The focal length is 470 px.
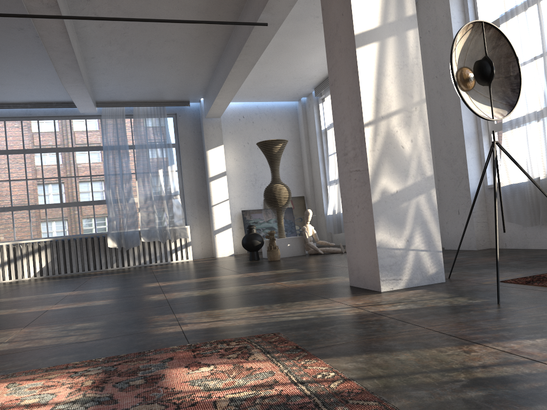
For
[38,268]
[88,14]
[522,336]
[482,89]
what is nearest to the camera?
[522,336]

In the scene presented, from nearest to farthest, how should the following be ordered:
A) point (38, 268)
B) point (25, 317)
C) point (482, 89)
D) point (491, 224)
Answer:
1. point (482, 89)
2. point (25, 317)
3. point (491, 224)
4. point (38, 268)

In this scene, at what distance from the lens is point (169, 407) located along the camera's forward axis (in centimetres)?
156

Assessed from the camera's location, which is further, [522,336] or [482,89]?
[482,89]

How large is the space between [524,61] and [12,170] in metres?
10.5

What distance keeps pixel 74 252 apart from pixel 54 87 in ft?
11.9

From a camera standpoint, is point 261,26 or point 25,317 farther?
point 261,26

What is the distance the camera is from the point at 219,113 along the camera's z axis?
11.4m

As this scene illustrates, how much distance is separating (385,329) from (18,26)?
7.39 meters

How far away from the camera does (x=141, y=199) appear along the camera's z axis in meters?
11.3

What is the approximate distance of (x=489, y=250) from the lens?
20.3 feet

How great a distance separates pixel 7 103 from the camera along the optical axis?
10.6 metres

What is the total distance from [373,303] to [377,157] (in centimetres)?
118

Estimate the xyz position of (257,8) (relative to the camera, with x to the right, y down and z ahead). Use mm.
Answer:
(-497, -2850, 6507)

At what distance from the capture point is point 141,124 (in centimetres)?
1154

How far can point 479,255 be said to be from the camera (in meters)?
5.70

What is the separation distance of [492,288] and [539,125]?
118 inches

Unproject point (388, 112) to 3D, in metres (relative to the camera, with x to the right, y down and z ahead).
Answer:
(0.75, -0.82, 3.75)

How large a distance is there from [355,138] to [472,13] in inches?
157

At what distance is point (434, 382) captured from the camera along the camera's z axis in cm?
159

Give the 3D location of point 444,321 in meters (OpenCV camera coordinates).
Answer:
(0.79, 0.55, 2.46)

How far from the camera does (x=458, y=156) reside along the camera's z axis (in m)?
6.64
